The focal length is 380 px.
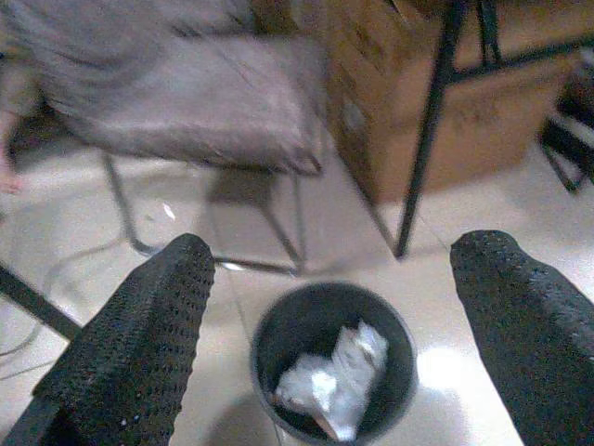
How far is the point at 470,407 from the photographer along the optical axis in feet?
2.438

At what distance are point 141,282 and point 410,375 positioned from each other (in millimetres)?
533

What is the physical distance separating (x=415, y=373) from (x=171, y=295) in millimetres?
527

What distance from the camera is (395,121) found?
84.5 centimetres

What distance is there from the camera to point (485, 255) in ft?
0.268

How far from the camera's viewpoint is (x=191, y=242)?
9.1 centimetres

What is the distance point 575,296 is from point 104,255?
1.068 meters

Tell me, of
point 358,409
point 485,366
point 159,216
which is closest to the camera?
point 485,366

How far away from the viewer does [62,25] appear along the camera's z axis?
0.592 m

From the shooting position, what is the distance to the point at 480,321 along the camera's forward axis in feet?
0.287

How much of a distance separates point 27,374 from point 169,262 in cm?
95.2

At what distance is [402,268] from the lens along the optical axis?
36.93 inches

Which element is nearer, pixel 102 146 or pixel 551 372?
pixel 551 372

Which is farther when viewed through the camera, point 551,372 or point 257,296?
point 257,296

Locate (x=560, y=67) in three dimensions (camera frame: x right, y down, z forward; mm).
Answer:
(593, -356, 858)

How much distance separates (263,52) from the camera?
31.73 inches

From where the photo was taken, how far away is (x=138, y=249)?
38.41 inches

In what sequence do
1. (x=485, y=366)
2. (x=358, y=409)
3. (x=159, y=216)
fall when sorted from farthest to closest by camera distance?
(x=159, y=216), (x=358, y=409), (x=485, y=366)

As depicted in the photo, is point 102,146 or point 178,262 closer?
point 178,262

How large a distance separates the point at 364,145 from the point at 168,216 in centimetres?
57.2

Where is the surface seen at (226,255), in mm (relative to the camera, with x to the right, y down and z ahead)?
(-193, 86, 963)

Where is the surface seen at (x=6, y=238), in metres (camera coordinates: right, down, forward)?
(-0.806, 0.043, 1.012)

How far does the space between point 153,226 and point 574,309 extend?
3.505 ft
